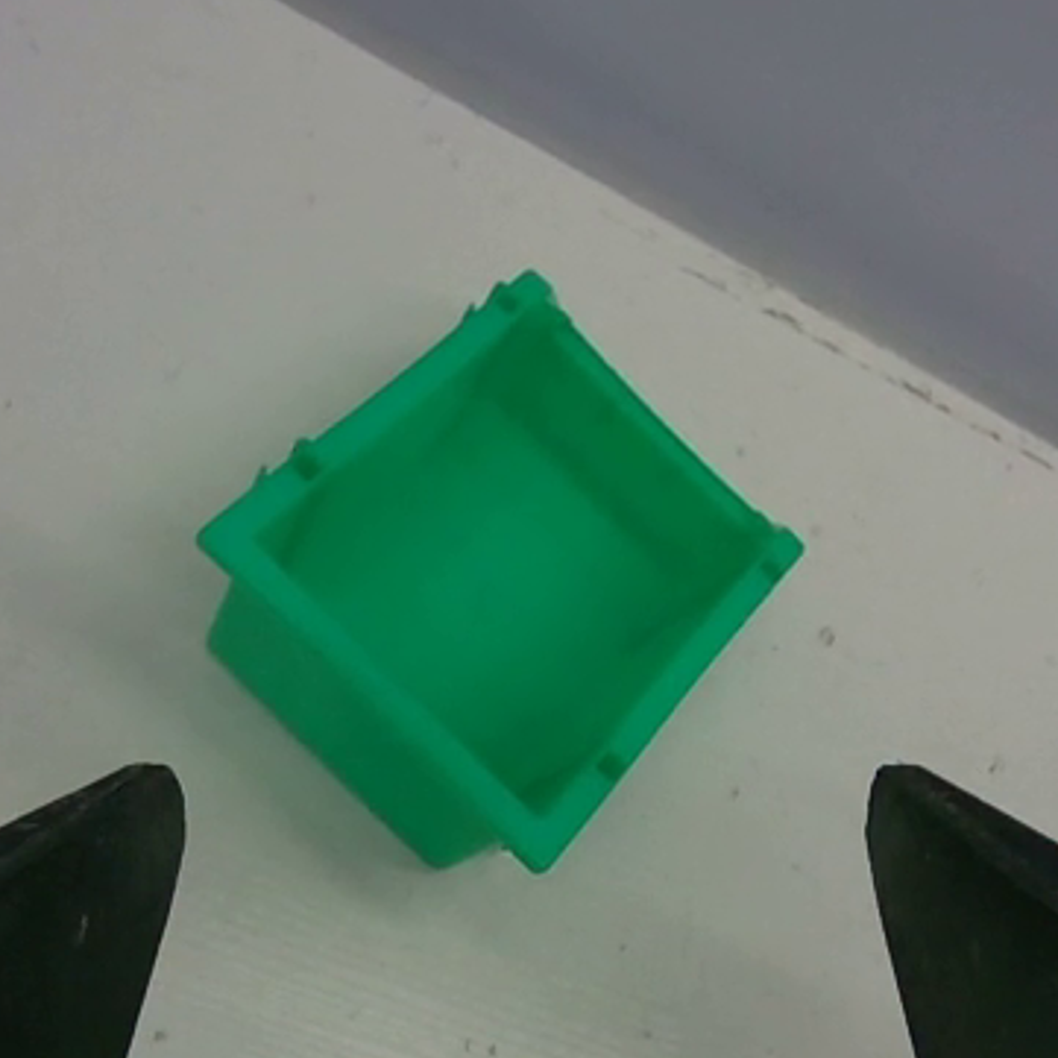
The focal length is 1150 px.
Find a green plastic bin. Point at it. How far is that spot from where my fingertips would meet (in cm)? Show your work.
Where the fingertips would meet: at (512, 849), depth ≈ 14.8 cm
Green plastic bin: at (487, 578), depth ≈ 40.1 cm
Ahead = object depth − fingertip depth = 40.1 − 14.8 = 25.3 cm
Right of the fingertips ≈ -2.3 cm
Down from the fingertips ≈ -5.3 cm
Distance = √(ahead² + right² + down²) = √(25.3² + (-2.3)² + (-5.3)²) = 26.0 cm
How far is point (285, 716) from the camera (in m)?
0.35
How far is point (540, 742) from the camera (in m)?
0.38
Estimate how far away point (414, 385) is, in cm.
32.4
